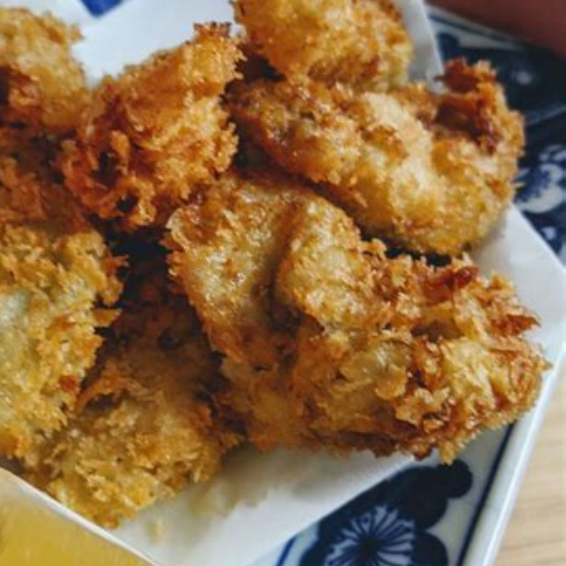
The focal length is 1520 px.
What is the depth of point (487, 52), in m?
0.289
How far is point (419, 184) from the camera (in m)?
0.241
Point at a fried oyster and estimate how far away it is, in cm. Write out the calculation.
Location: (353, 330)
Endpoints: (171, 237), (518, 412)
Size in the image = √((518 − 171)² + (412 − 237)²) = 389 px
Physical size ≈ 5.7 cm
Distance from the camera = focal length × physical size / size in the image = 1520 × 5.7 / 389 = 22.3 cm
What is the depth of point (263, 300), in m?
0.230
